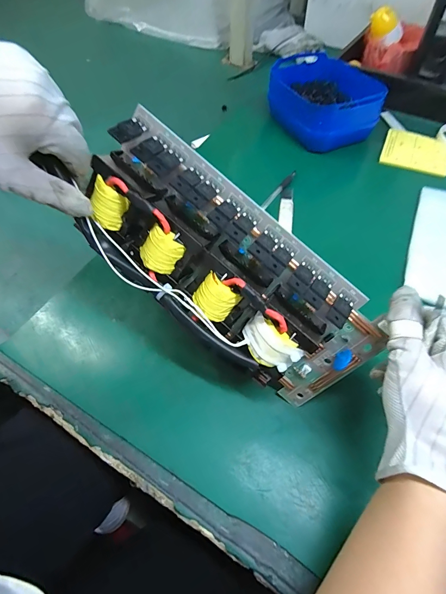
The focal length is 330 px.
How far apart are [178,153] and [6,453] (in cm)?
38.6

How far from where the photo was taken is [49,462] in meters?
0.392

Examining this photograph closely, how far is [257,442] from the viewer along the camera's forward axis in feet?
1.080

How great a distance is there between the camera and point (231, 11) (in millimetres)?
785

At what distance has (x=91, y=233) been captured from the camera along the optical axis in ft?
0.897

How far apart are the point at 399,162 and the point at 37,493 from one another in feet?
2.336

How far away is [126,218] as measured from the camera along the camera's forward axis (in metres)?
0.282

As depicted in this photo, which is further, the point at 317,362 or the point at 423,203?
the point at 423,203

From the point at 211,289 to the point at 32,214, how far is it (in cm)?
40.1

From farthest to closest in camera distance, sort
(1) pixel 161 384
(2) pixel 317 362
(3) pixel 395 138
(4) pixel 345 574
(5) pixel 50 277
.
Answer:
1. (3) pixel 395 138
2. (5) pixel 50 277
3. (1) pixel 161 384
4. (2) pixel 317 362
5. (4) pixel 345 574

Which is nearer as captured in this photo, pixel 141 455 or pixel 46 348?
pixel 141 455

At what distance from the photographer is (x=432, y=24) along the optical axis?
62.2 cm

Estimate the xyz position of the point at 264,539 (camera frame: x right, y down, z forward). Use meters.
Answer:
(0.036, 0.211, 0.286)

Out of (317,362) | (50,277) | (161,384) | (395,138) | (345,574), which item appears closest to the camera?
(345,574)

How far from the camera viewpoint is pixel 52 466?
39.2cm

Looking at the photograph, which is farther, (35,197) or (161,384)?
(161,384)

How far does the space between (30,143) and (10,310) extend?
0.954ft

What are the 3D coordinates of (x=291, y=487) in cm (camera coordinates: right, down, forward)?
(6.3, 17.7, 30.7)

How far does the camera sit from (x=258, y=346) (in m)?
0.274

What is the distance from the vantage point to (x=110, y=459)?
32.7 cm

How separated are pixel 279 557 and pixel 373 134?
65.7 cm

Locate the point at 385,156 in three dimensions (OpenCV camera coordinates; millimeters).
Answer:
(281, -244, 571)
